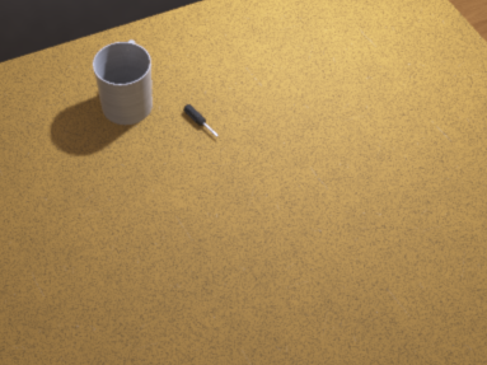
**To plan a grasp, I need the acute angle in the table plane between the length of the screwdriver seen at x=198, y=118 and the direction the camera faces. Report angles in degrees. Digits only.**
47

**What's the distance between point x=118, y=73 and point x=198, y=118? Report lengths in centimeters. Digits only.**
14.8

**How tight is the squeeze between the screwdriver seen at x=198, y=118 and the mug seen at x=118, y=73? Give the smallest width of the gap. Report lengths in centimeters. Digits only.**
5.0

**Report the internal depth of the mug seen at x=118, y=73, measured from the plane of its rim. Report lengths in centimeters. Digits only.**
9.3

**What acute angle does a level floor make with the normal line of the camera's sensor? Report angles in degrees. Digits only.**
57

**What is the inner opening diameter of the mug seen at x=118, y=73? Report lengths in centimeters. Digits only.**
8.2

